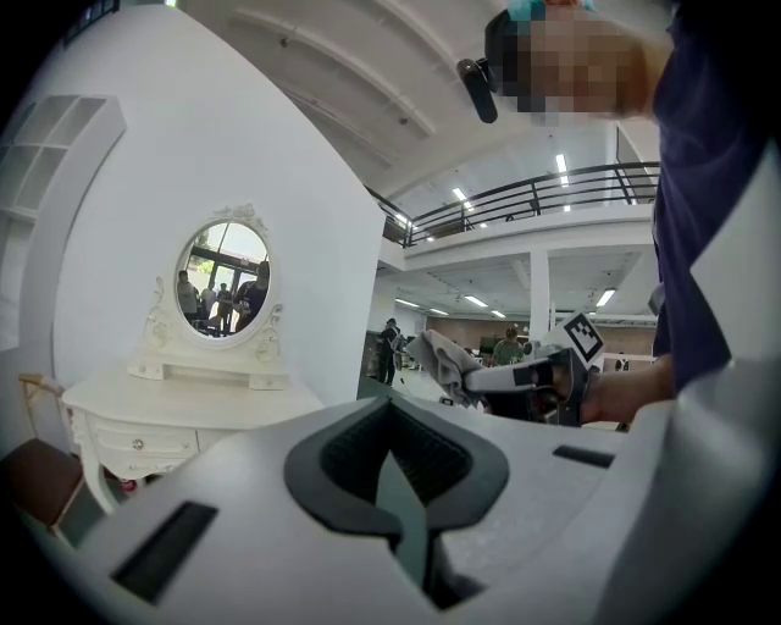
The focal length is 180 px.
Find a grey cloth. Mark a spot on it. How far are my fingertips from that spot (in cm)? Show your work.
Where the fingertips would meet: pixel (404, 393), depth ≈ 11.0 cm
Grey cloth: pixel (446, 361), depth ≈ 19.6 cm
Ahead = object depth − fingertip depth = 19.6 − 11.0 = 8.6 cm
Right of the fingertips ≈ 5.2 cm
Down from the fingertips ≈ 0.6 cm
Straight-line distance = √(ahead² + right² + down²) = √(8.6² + 5.2² + 0.6²) = 10.1 cm
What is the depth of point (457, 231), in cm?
317.4
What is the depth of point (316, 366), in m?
0.99
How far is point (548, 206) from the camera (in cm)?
206.9
